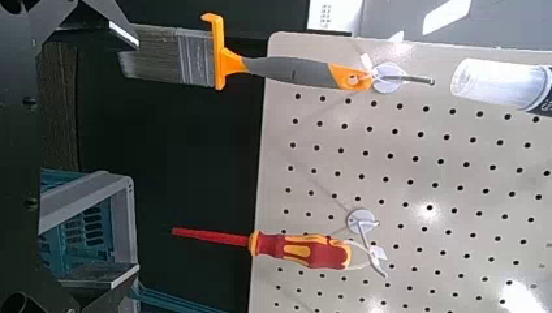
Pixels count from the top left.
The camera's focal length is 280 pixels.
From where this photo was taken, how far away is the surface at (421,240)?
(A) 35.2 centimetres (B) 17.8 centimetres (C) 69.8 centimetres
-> A
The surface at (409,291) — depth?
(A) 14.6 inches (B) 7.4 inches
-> A
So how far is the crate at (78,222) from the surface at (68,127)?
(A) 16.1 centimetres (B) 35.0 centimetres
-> A
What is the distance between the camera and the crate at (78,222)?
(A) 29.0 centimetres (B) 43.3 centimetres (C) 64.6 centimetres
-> A
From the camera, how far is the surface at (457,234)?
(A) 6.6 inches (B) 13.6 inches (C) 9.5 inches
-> B
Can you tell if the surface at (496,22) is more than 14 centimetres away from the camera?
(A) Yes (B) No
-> A
